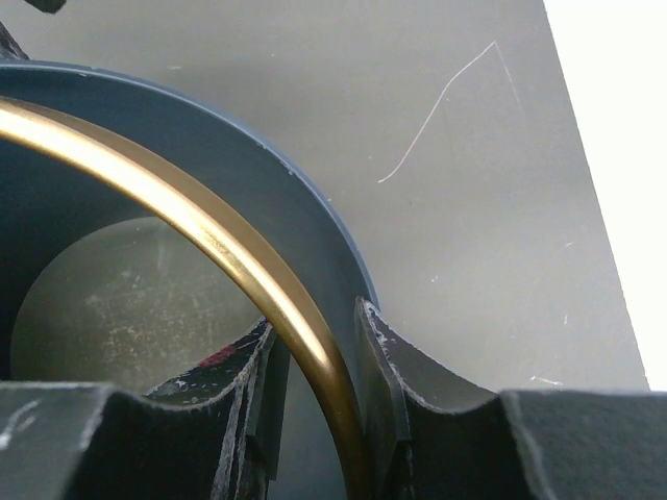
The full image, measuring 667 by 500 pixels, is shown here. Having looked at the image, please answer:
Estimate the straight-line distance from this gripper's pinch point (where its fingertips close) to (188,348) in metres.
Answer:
0.247

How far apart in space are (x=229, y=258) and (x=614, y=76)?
56.1 cm

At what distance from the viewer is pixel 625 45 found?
457 millimetres

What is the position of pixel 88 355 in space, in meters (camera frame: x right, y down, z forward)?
(-0.203, 0.085, 0.335)

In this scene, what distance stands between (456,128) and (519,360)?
26.1cm

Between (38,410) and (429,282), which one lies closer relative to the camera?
(38,410)

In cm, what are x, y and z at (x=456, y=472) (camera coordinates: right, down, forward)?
(1.4, 2.5, 4.6)

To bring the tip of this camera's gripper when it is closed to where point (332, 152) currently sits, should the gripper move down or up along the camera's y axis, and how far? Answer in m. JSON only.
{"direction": "up", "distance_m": 0.121}

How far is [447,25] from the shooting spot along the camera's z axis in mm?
465

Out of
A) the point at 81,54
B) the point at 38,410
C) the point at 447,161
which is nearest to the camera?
the point at 38,410

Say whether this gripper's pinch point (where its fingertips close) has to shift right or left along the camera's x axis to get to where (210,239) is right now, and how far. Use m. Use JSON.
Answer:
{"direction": "left", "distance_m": 0.025}

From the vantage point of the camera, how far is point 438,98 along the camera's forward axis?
449mm

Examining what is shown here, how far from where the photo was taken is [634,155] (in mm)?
472

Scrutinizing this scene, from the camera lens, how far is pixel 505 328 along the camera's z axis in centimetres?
43.5

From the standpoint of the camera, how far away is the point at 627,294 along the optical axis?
481 millimetres

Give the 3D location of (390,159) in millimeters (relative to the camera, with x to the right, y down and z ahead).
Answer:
(59, -97, 425)

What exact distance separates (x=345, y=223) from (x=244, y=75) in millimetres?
175

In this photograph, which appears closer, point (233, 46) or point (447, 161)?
point (233, 46)

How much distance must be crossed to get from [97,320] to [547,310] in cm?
45.0

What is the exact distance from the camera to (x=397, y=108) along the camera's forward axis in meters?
0.435

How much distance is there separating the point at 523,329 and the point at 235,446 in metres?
0.439

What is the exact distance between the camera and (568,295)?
18.11 inches

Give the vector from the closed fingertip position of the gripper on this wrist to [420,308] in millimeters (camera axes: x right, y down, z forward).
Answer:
(92, 36, 264)

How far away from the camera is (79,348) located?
33.4cm

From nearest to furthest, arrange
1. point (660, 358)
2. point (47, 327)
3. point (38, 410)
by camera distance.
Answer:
point (38, 410), point (47, 327), point (660, 358)

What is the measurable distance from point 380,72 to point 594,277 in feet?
1.115
